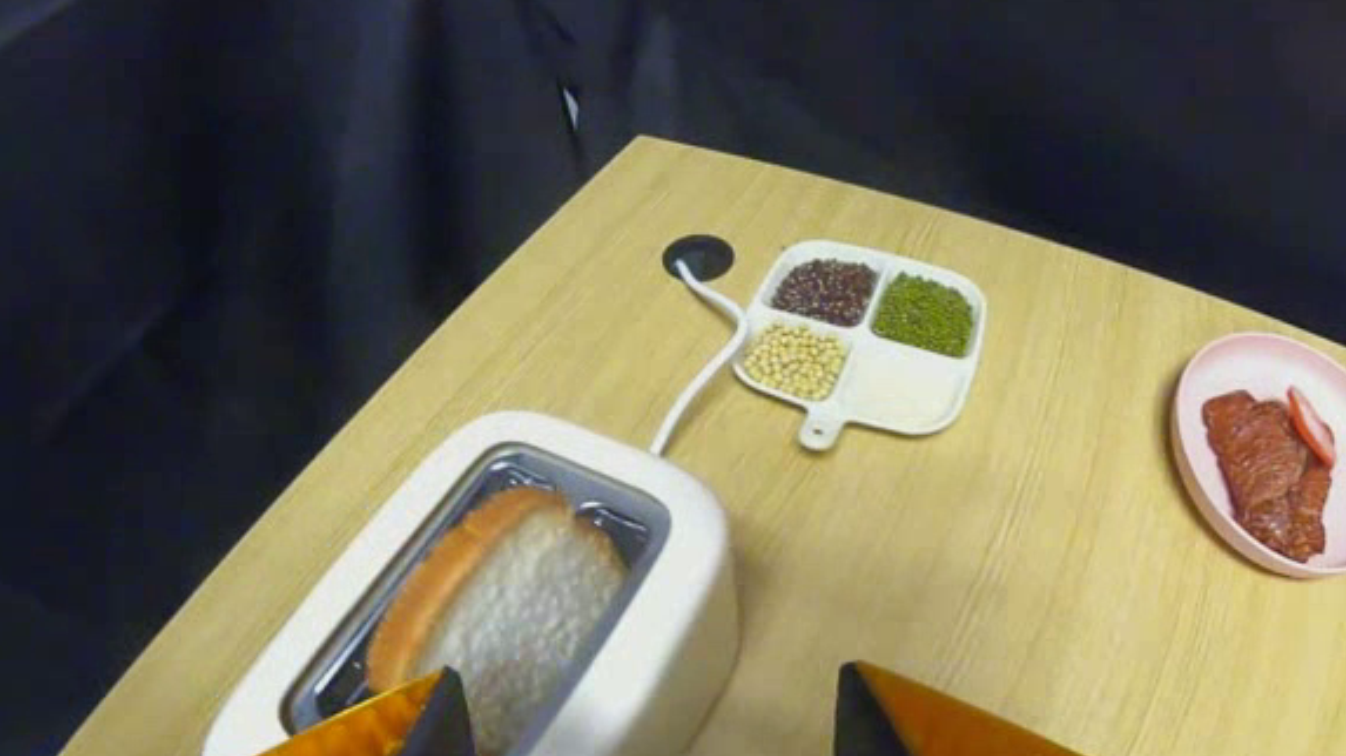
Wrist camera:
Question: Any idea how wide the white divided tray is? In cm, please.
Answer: 15.9 centimetres

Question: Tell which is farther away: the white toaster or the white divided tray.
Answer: The white divided tray

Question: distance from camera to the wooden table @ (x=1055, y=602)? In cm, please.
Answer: 36.7 centimetres

